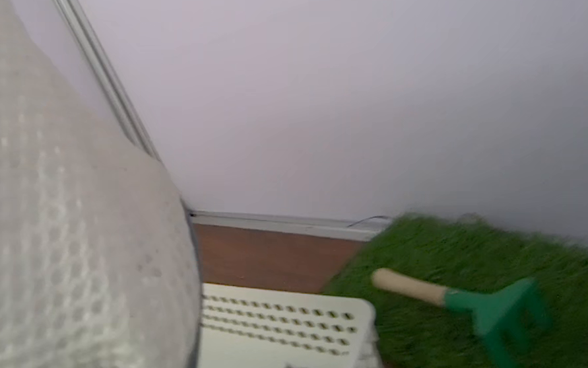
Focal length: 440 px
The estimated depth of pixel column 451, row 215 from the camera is 0.592 meters.
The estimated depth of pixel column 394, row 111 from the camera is 0.543 meters.
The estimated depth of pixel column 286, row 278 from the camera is 0.652 meters.
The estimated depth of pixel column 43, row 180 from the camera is 0.081 meters.
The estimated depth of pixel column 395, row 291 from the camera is 0.514 meters.
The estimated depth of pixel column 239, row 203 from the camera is 0.813 meters.
